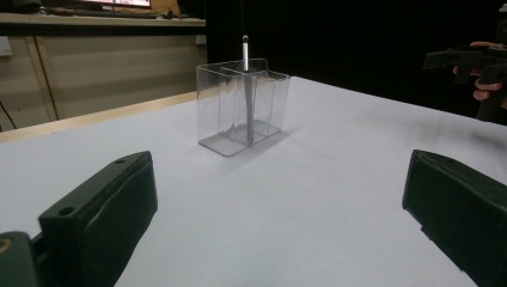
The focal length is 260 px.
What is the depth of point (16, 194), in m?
0.234
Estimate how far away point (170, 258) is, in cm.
19.3
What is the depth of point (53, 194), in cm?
23.8
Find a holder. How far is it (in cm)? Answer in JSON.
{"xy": [242, 108], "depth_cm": 30.8}
